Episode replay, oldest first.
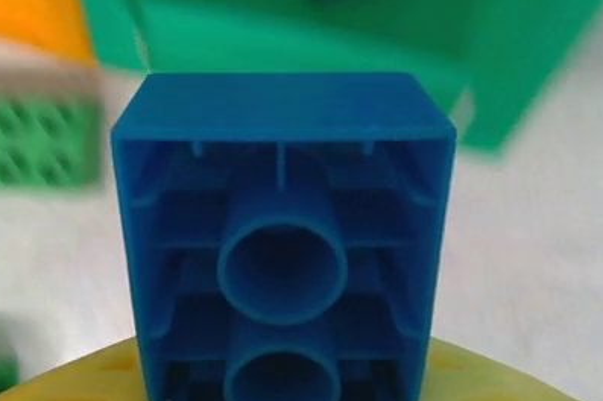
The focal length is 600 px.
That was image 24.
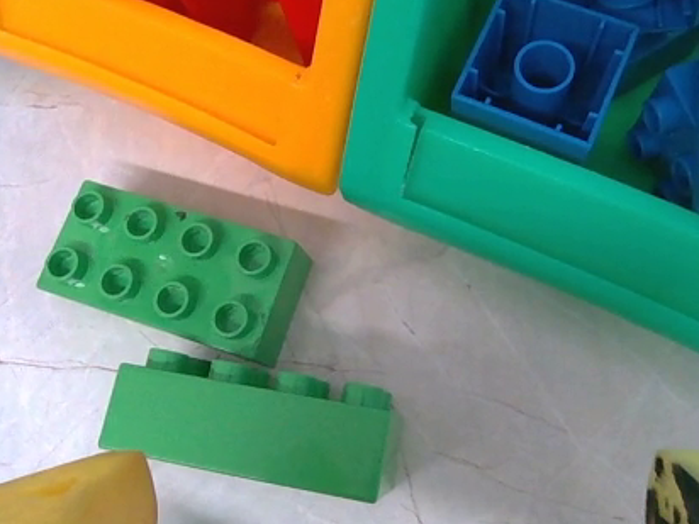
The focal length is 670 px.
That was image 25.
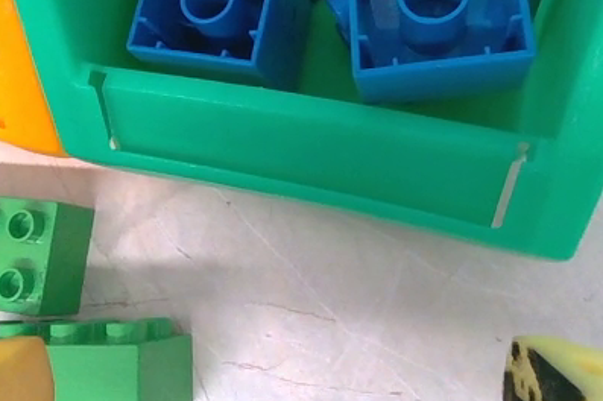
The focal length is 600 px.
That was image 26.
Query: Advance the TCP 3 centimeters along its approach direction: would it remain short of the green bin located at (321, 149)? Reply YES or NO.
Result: YES.
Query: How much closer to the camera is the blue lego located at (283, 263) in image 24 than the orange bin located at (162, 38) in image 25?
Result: 9 centimeters.
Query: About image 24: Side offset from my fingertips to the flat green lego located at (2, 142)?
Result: Left by 9 centimeters.
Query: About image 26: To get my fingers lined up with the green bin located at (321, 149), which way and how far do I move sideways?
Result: Right by 1 centimeter.
